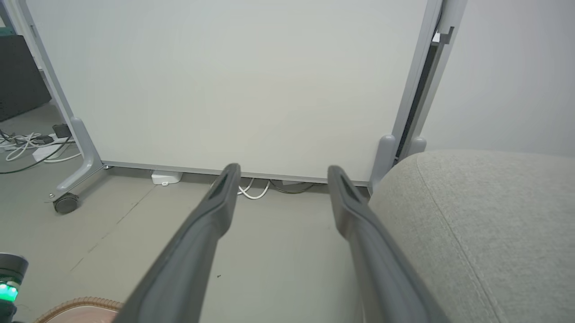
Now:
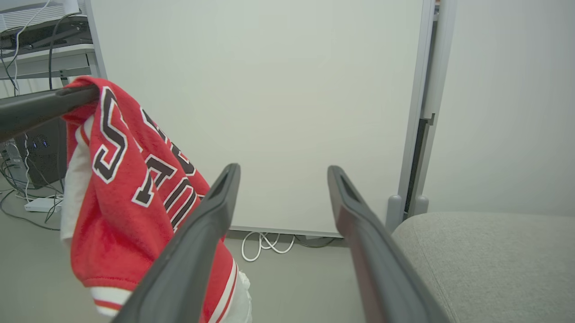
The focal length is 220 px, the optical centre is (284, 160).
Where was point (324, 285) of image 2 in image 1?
[299, 233]
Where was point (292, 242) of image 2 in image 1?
[267, 187]
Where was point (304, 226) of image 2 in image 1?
[280, 169]
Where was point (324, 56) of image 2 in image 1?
out of view
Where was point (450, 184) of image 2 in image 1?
[455, 124]
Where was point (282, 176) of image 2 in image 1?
[253, 107]
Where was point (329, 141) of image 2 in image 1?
[314, 60]
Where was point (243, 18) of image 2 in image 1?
out of view
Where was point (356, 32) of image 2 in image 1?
out of view
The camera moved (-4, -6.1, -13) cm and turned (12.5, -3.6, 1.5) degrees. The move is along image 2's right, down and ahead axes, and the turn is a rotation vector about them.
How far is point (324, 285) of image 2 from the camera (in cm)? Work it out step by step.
Same point in image 1: (299, 233)
Lens distortion: small
With the camera's turn undone = (299, 233) rotated by (-12.5, 3.6, -1.5) degrees = (318, 292)
Parallax in y = 292 - 285 = 7 px, too small to triangulate
Depth: about 68.4 cm
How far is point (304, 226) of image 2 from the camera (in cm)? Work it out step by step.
Same point in image 1: (280, 169)
Lens distortion: small
With the camera's turn undone = (280, 169) rotated by (-12.5, 3.6, -1.5) degrees = (295, 218)
Parallax in x = 295 - 304 = -9 px, too small to triangulate
Depth: about 80.5 cm
